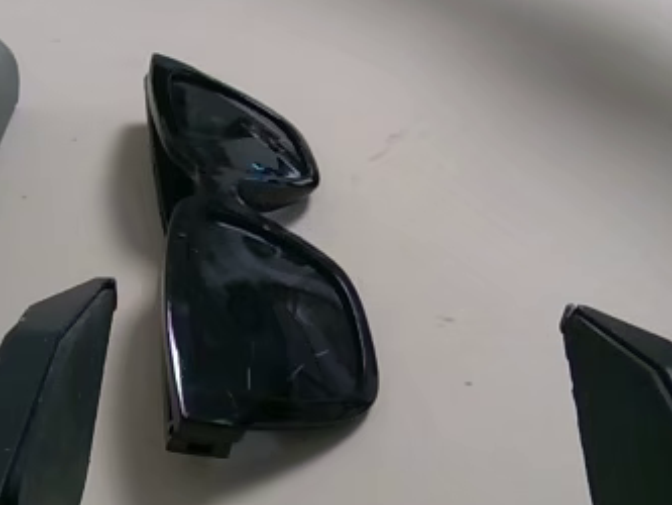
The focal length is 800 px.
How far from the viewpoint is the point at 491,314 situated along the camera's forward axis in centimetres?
21.7

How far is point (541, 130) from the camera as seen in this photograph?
292 mm

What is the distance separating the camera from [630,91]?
322 millimetres

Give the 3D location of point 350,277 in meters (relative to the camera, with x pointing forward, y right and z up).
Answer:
(0.221, 0.004, -0.007)

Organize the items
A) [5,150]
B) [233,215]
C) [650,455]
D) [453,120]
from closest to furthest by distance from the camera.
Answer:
[650,455] → [233,215] → [5,150] → [453,120]

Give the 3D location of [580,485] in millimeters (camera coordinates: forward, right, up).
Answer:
(179, 54, -52)

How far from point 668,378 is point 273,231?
12.3 centimetres

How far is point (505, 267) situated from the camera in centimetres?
23.3

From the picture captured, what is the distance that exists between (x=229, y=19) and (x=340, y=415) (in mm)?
209

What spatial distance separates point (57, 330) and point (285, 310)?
0.303ft

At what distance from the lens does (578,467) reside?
18.3 cm

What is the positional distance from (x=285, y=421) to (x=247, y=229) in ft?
0.186

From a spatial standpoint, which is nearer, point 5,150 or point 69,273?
point 69,273

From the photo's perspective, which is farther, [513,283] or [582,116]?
[582,116]

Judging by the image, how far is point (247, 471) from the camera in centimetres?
17.0

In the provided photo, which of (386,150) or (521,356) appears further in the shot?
(386,150)

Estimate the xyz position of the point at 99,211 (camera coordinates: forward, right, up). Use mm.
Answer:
(229, -69, 12)

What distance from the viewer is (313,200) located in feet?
0.806

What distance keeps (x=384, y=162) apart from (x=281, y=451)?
0.394 feet

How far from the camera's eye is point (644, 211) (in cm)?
26.2

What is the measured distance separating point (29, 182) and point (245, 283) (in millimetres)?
89

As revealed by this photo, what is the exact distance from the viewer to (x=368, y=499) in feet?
0.553

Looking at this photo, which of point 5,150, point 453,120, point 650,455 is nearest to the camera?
point 650,455
